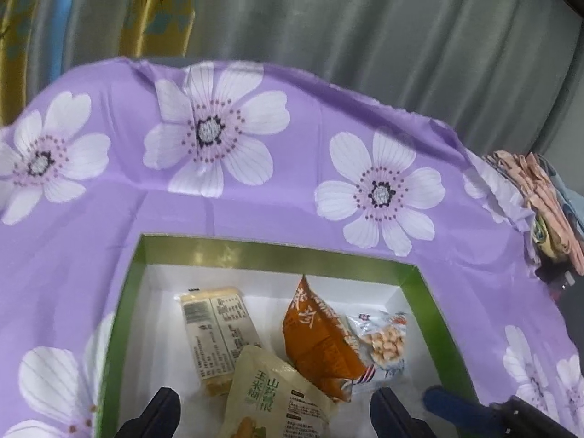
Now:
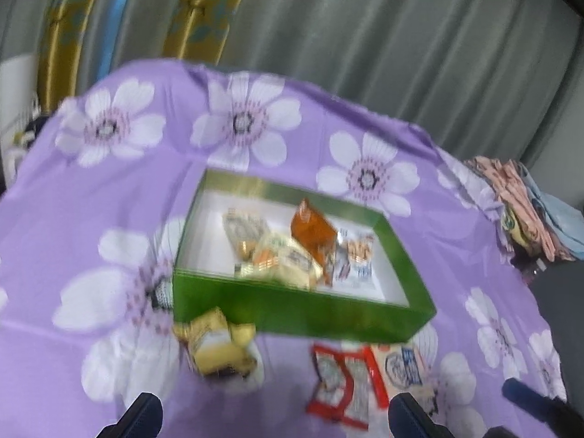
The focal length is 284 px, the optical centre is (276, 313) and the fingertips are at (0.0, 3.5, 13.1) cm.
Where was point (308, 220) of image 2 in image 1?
[311, 324]
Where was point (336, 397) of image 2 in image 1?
out of view
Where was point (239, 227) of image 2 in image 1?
[204, 334]
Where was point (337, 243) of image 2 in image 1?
[356, 340]
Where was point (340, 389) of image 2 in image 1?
out of view
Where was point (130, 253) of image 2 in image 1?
[56, 388]
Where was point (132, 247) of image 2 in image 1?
[58, 377]
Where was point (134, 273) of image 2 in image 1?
[64, 428]
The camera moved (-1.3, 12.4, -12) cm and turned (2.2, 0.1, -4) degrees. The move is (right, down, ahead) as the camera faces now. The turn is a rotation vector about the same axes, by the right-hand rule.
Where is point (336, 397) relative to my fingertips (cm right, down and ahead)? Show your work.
Same point in image 1: out of view, so can't triangulate
Depth by eye ≈ 23.8 cm
Right of the camera ≈ 5.3 cm
Down from the camera ≈ 7.4 cm
Offset = (right, down, depth) - fingertips = (5.3, 7.4, 23.8) - (0.0, 3.5, 13.1) = (5.3, 3.9, 10.7) cm
Would closing now pinch that exact spot? no
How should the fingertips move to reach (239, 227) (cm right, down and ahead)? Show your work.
Same point in image 1: (204, 334)
Lens distortion: small
Without the rotation = (204, 334) rotated by (-2.2, -0.1, 4) degrees = (202, 340)
Parallax in y = 340 - 227 = 113 px
Pixels from centre = 340 - 313 = 27 px
Depth = (focal length × move down - pixels from centre × move ahead) / parallax = (284 × 12.4 - 27 × (-12)) / 113 = (3521.6 - (-324)) / 113 = 3845.6 / 113 = 34.0 cm
Right of the camera ≈ -4.5 cm
Down from the camera ≈ -10.8 cm
Offset = (right, down, depth) - fingertips = (-4.5, -10.8, 34.0) - (0.0, 3.5, 13.1) = (-4.5, -14.3, 20.9) cm
Would closing now pinch that exact spot? no
